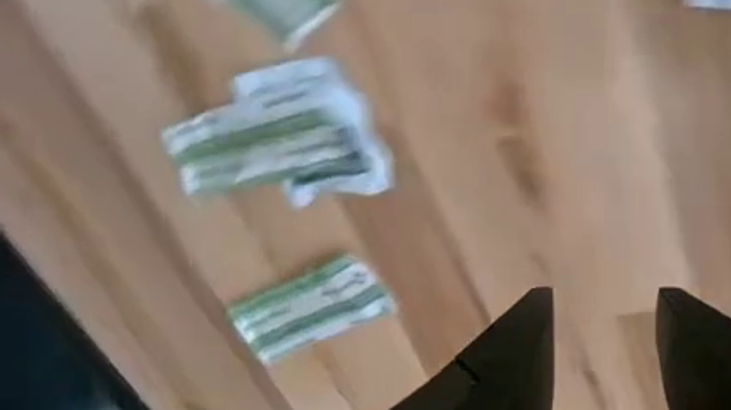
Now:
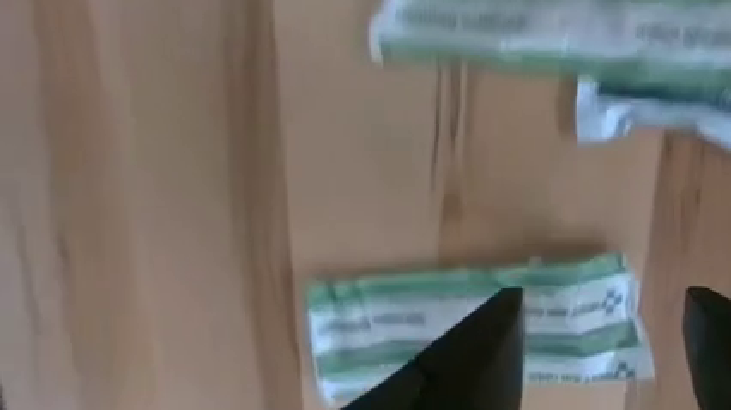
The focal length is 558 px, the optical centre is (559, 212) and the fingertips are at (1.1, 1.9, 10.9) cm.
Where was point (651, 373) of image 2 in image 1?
[396, 305]
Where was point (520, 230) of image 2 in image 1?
[301, 256]
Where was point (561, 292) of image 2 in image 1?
[332, 280]
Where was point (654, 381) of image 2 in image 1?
[401, 308]
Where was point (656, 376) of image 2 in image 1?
[399, 306]
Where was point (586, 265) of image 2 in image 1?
[334, 264]
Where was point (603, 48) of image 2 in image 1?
[277, 166]
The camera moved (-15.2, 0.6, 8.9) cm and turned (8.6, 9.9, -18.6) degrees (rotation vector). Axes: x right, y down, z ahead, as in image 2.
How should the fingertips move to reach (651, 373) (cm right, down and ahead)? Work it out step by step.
In image 1: (396, 305)
Lens distortion: small
Corrected for the turn = (396, 305) rotated by (-8.6, -9.9, 18.6) degrees = (240, 322)
Disparity in x = 240 - 651 = -411 px
Pixels from centre = 240 - 559 = -319 px
Depth = (focal length × move right - pixels from centre × move ahead) / disparity = (558 × (-15.2) - (-319) × 8.9) / (-411) = (-8481.6 - (-2839.1)) / (-411) = -5642.5 / (-411) = 13.7 cm
Right of the camera = (x - centre x) × depth / focal length = (651 - 559) × 13.7 / 558 = 2.3 cm
Down from the camera = (y - centre y) × depth / focal length = (373 - 212) × 13.7 / 558 = 4.0 cm
From the fingertips = (right, down, depth) - fingertips = (2.3, 4.0, 13.7) - (1.1, 1.9, 10.9) = (1.2, 2.1, 2.8) cm
Between the fingers? no
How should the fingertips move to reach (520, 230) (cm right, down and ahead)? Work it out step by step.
In image 1: (301, 256)
Lens distortion: small
Corrected for the turn = (301, 256) rotated by (-8.6, -9.9, 18.6) degrees = (155, 237)
Disparity in x = 155 - 520 = -365 px
Pixels from centre = 155 - 559 = -404 px
Depth = (focal length × move right - pixels from centre × move ahead) / disparity = (558 × (-15.2) - (-404) × 8.9) / (-365) = (-8481.6 - (-3595.6)) / (-365) = -4886 / (-365) = 13.4 cm
Right of the camera = (x - centre x) × depth / focal length = (520 - 559) × 13.4 / 558 = -0.9 cm
Down from the camera = (y - centre y) × depth / focal length = (230 - 212) × 13.4 / 558 = 0.4 cm
From the fingertips = (right, down, depth) - fingertips = (-0.9, 0.4, 13.4) - (1.1, 1.9, 10.9) = (-2.0, -1.5, 2.5) cm
Between the fingers? no
